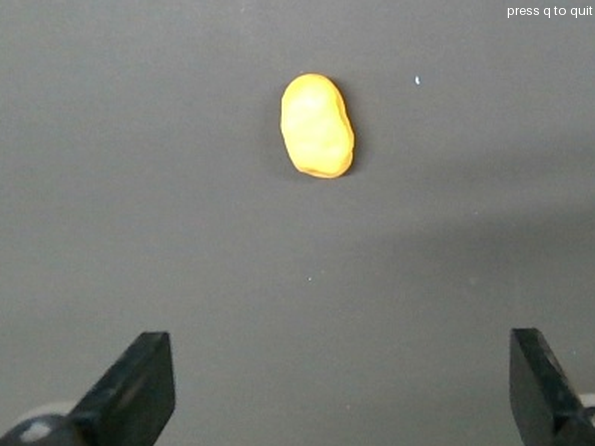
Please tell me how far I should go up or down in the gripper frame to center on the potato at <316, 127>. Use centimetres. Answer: Offset is 5.0 cm up.
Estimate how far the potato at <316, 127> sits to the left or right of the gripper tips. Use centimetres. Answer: Maybe 4.4 cm to the left.
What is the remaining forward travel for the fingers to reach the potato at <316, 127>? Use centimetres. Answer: 34.6 cm forward.
